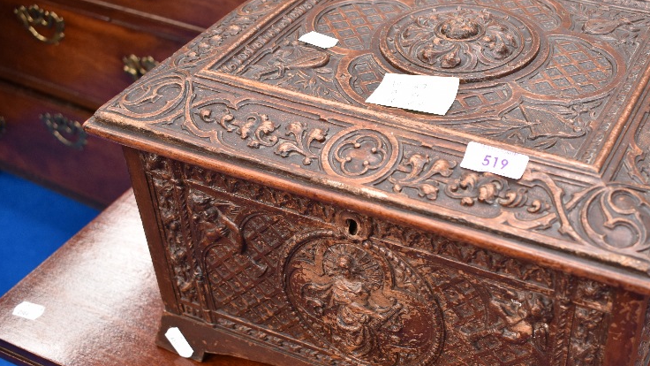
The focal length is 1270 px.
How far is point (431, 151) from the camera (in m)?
0.882
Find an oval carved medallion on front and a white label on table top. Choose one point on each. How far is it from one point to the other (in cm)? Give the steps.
Oval carved medallion on front: pixel (363, 303), depth: about 93.6 cm
White label on table top: pixel (416, 93), depth: about 92.9 cm
Offset in the image plane: about 15.9 cm
Depth offset = 93.6 - 92.9 = 0.7 cm
Straight-line distance = sqrt(offset in the image plane^2 + depth offset^2) = sqrt(15.9^2 + 0.7^2) = 15.9 cm
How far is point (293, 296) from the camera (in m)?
0.967
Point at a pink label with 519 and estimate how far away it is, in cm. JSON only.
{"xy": [494, 161], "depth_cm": 87.2}
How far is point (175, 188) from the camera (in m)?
0.933
